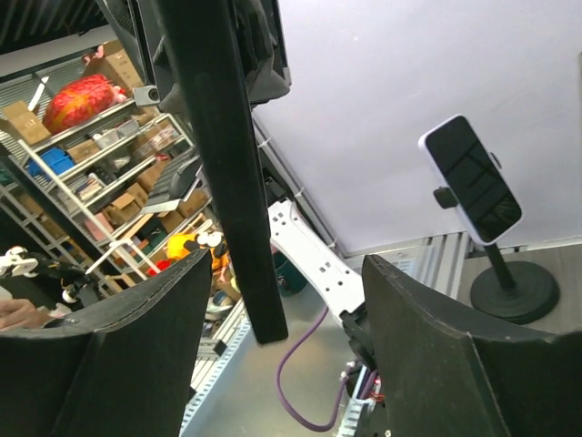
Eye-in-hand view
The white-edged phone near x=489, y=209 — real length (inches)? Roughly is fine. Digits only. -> 6
